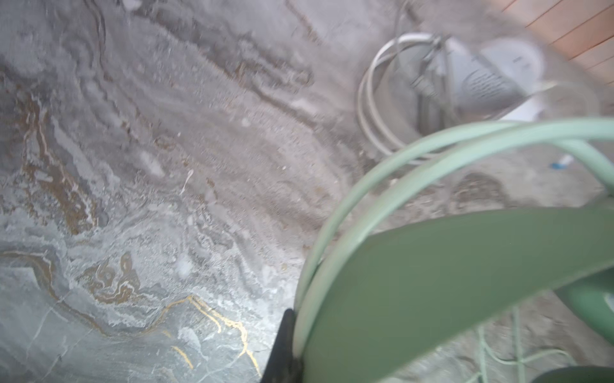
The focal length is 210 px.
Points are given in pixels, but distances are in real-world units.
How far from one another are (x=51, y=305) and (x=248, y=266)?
0.186 meters

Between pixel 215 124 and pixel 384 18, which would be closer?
pixel 215 124

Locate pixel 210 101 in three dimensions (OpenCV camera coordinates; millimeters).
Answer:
(-108, -108, 259)

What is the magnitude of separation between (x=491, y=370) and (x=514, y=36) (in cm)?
53.9

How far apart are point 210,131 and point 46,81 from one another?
0.539 feet

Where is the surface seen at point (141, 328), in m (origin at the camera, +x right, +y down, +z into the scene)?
(-0.164, 0.126, 0.221)

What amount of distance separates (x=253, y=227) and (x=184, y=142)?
0.120 metres

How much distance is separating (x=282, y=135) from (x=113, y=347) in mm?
277

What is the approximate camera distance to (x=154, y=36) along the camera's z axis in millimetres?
252

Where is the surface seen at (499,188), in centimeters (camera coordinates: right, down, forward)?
(32.9, -1.4, 35.6)

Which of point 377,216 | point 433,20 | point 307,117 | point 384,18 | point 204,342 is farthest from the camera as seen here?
point 433,20

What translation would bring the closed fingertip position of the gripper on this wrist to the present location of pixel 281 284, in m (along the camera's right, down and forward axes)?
(-0.022, 0.047, 0.164)

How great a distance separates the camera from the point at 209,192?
0.249 meters

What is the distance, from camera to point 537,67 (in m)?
0.259

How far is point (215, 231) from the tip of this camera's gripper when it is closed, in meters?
0.181

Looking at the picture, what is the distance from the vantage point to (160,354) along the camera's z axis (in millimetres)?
223

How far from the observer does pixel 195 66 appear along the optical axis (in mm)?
259

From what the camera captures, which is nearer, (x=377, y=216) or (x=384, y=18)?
(x=377, y=216)

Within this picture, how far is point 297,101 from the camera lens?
285 mm

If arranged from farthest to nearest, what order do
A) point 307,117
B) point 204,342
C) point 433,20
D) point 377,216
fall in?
point 433,20 > point 307,117 > point 204,342 > point 377,216

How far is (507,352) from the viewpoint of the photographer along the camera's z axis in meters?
0.329

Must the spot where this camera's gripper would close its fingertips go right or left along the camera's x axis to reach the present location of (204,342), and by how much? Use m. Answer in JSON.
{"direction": "left", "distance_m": 0.103}

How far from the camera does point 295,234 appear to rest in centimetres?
26.8

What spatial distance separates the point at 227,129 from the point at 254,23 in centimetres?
14.1

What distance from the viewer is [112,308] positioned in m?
0.217

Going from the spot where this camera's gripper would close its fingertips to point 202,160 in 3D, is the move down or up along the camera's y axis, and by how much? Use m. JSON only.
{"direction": "up", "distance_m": 0.091}

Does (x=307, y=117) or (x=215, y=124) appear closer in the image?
(x=215, y=124)
